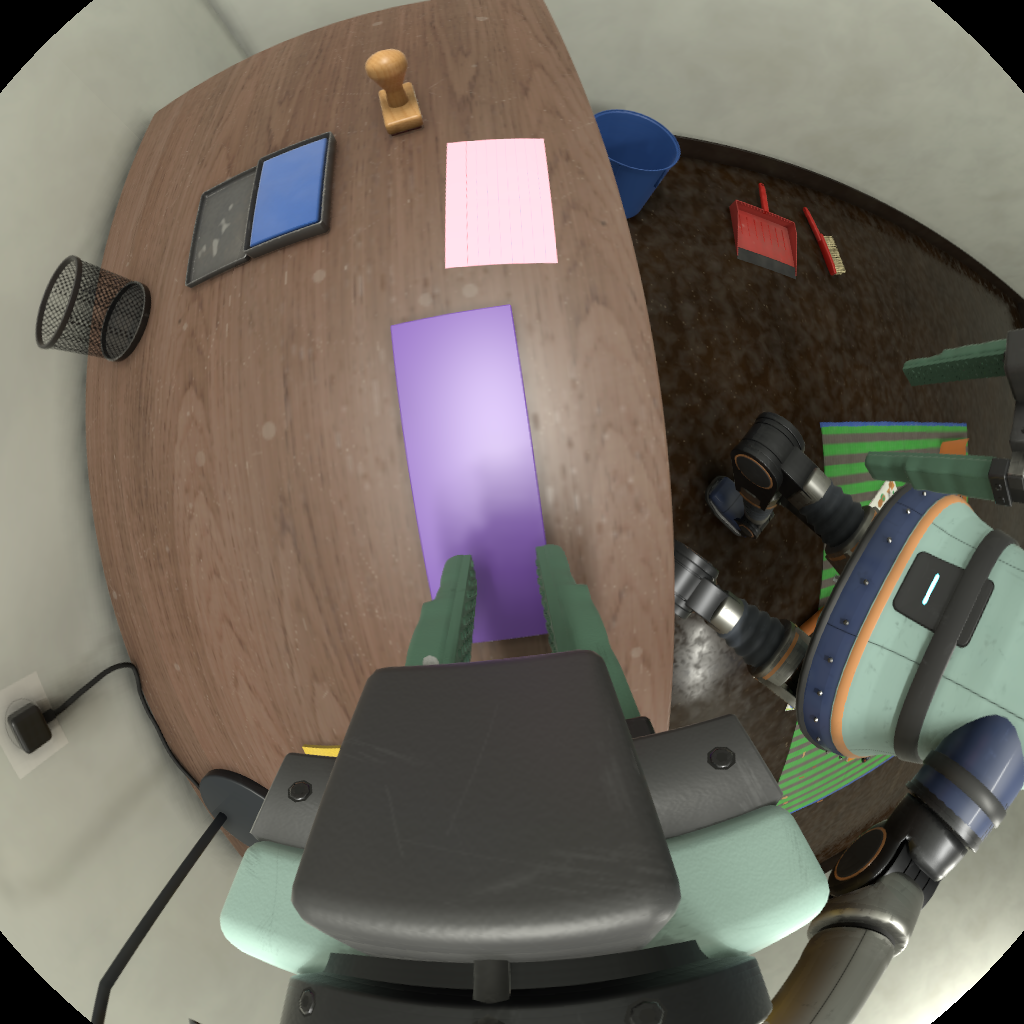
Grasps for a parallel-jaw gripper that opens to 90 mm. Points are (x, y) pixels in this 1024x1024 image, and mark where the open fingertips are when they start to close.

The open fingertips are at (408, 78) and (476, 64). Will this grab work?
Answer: No

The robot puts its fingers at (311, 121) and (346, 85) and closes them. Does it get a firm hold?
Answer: No

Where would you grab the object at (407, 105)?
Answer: [[359, 89], [424, 70]]

